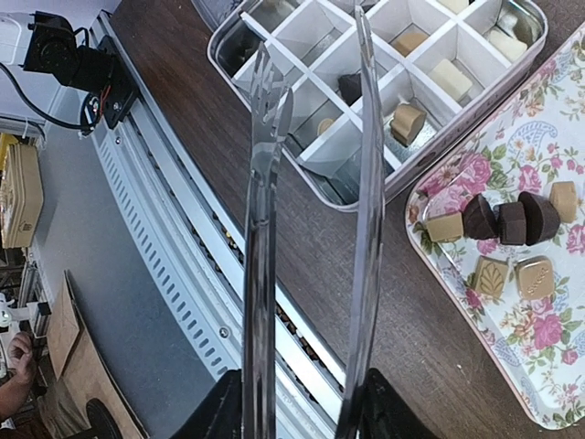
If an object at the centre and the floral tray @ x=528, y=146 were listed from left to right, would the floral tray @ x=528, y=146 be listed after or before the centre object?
after

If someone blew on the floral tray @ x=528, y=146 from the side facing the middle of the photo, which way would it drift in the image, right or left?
right

